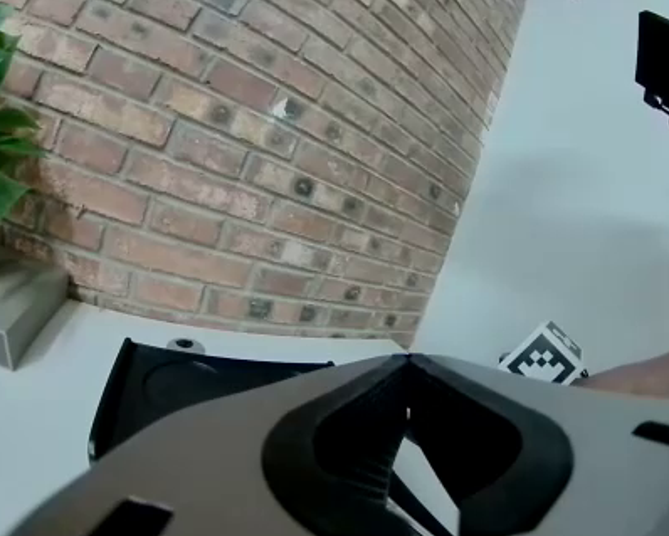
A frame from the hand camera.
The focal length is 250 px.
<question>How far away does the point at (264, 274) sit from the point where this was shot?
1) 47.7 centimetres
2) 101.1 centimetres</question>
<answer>1)</answer>
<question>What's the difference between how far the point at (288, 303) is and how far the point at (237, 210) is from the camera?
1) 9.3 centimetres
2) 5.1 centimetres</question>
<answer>1)</answer>
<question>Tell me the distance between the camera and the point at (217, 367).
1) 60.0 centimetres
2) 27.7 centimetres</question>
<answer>2)</answer>
